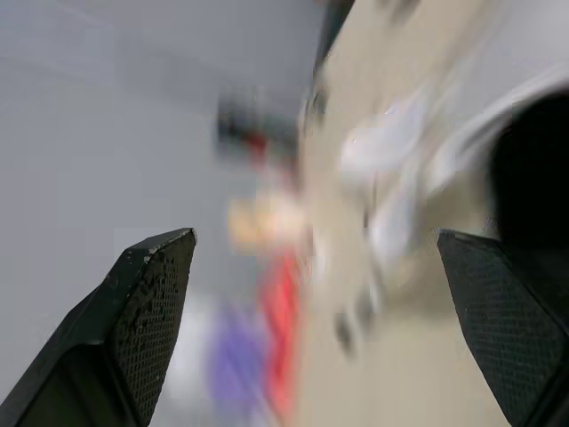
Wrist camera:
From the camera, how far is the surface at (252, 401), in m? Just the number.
0.435

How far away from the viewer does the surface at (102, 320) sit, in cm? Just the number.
5.8

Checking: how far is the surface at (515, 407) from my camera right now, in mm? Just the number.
66

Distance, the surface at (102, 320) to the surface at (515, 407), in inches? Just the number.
3.1

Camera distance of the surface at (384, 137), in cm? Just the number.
20.7

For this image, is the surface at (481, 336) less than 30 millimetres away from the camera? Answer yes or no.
No.

